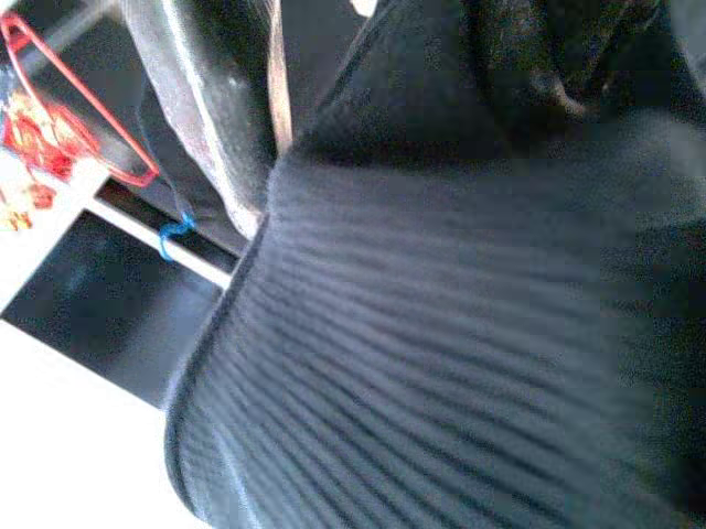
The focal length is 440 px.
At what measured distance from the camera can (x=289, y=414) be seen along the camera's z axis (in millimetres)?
61

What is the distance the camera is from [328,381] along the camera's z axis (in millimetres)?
60

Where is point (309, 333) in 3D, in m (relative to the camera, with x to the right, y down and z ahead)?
(-0.006, 0.009, 0.062)

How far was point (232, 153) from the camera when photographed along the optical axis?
6.5 cm

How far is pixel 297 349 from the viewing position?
6.2 centimetres

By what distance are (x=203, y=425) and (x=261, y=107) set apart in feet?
0.163

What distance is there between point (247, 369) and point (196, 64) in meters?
0.043

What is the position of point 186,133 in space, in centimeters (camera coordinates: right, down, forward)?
(-2.5, -2.1, 6.7)

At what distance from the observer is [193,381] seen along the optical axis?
70 millimetres

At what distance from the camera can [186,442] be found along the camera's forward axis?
0.233ft

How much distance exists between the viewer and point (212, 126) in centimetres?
6.3

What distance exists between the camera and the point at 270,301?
65 millimetres

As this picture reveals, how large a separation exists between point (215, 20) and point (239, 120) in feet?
0.041

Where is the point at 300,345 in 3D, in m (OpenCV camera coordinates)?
(-0.007, 0.010, 0.062)

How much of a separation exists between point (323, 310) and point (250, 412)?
1.9 centimetres

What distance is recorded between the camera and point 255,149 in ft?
0.216
